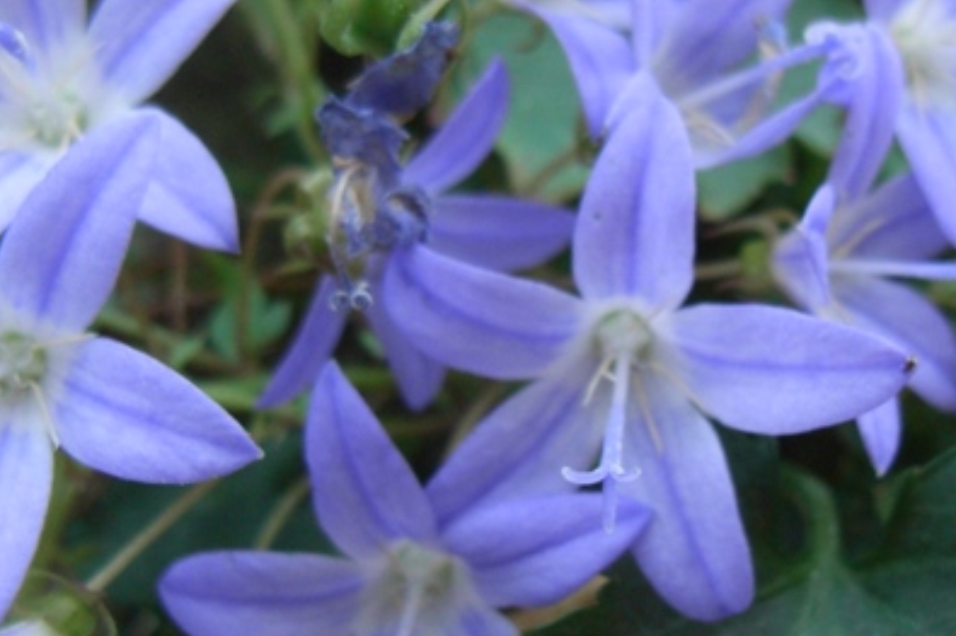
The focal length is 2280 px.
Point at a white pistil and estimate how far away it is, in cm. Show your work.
Pixel: (611, 441)
Opposite edges: (603, 525), (623, 349)
Span in pixels = sqrt((623 - 603)**2 + (525 - 349)**2) = 177 px
Actual span ~ 1.2 cm
Distance = focal length * actual span / span in pixels = 2280 * 1.2 / 177 = 15.5 cm
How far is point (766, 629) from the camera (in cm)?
16.9
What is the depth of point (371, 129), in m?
0.15
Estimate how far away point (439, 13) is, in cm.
15.8
